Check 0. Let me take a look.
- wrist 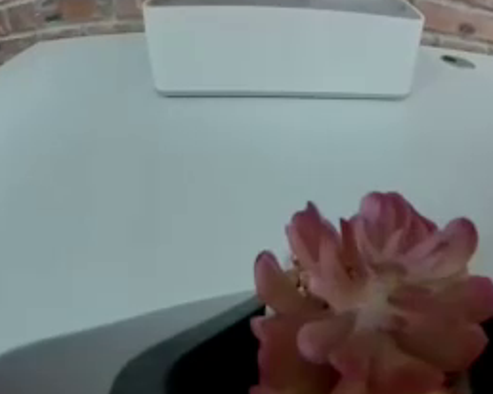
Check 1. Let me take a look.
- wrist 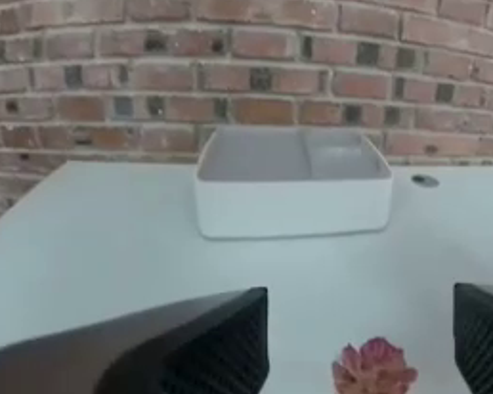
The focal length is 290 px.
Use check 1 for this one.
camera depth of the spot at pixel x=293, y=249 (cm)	38
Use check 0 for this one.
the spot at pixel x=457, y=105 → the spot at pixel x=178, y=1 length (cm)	32
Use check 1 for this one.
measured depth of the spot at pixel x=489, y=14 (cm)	36
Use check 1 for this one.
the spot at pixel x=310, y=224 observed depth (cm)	38
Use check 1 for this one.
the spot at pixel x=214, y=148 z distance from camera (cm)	45
